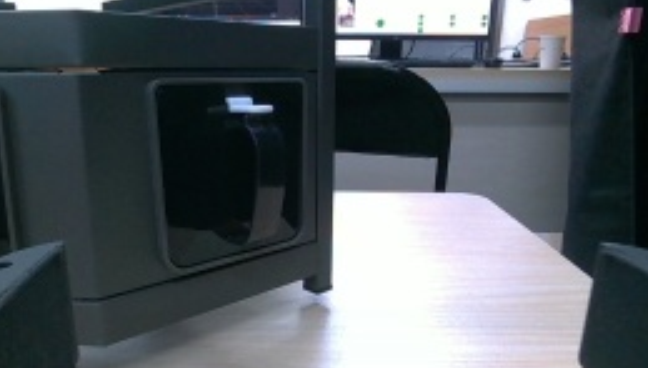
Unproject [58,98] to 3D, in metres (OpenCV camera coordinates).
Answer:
(-0.093, -0.030, 0.186)

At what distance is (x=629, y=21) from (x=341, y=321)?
4.023 ft

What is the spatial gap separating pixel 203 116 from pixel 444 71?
1.49 metres

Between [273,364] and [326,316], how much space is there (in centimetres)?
5.6

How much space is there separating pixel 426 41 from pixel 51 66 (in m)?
1.76

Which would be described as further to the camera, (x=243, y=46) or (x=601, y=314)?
(x=243, y=46)

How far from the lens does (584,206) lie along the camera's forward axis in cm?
132.5

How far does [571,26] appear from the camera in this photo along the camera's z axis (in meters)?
1.38

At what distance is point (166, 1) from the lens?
350mm

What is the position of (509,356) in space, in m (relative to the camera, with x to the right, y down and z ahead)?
(0.083, 0.078, 0.249)

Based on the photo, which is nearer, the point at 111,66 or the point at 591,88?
the point at 111,66

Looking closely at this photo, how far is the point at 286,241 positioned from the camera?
0.27 metres

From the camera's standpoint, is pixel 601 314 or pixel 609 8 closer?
pixel 601 314

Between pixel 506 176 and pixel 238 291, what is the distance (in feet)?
5.16

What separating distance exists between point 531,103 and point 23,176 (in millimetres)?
1638

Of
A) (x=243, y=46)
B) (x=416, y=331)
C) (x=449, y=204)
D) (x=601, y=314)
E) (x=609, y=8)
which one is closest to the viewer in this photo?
(x=601, y=314)

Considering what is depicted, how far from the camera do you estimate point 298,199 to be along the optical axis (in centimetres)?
27.2

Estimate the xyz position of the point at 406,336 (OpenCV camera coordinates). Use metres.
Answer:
(0.040, 0.075, 0.265)

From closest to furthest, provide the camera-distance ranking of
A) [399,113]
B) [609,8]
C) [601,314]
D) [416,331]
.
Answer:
[601,314] → [416,331] → [399,113] → [609,8]

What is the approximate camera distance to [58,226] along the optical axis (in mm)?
194

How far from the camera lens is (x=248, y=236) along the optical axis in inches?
9.25

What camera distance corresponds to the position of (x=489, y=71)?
1629 millimetres

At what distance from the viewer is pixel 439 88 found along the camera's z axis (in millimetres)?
1640
